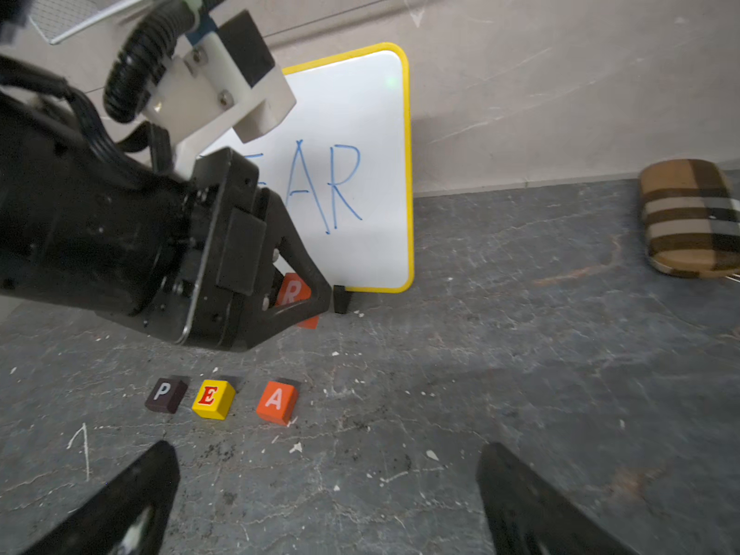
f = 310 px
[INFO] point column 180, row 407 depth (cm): 30.3
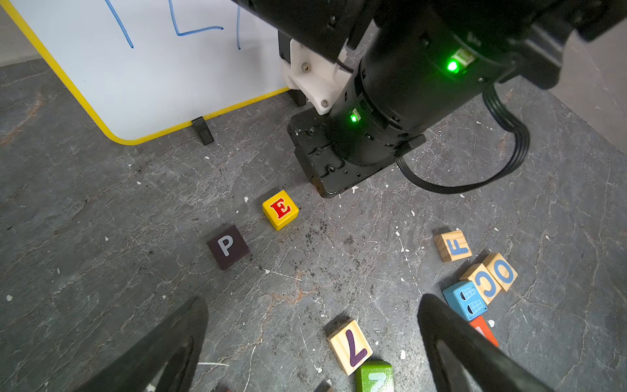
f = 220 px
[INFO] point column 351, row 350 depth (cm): 19.5
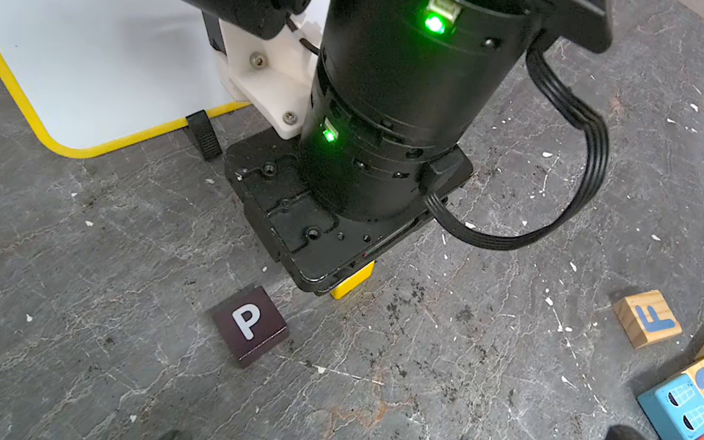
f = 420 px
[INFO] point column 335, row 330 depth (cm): 25.0
